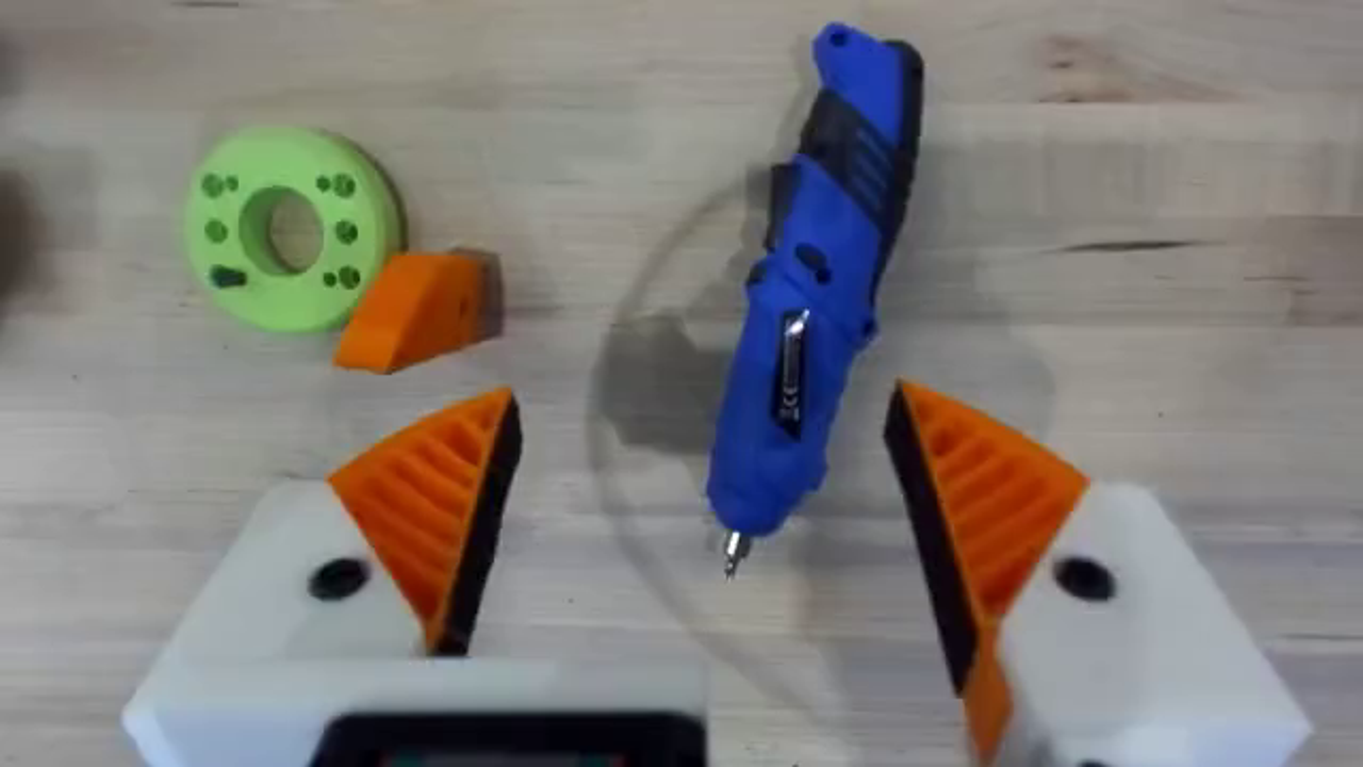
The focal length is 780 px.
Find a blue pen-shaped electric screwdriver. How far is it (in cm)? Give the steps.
Location: (840, 188)
Edge pixels: (747, 291), (874, 321)
Span in pixels = √((874 - 747)² + (321 - 291)²) = 130 px
True span ≈ 5.2 cm
Distance = focal length · true span / span in pixels = 780 · 5.2 / 130 = 31.2 cm
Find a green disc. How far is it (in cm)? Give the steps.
Location: (267, 162)
Edge pixels: (224, 306), (346, 144)
Span in pixels = √((346 - 224)² + (306 - 144)²) = 203 px
True span ≈ 8.9 cm
Distance = focal length · true span / span in pixels = 780 · 8.9 / 203 = 34.2 cm
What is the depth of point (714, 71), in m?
0.329
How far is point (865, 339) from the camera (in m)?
0.314
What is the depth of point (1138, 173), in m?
0.324
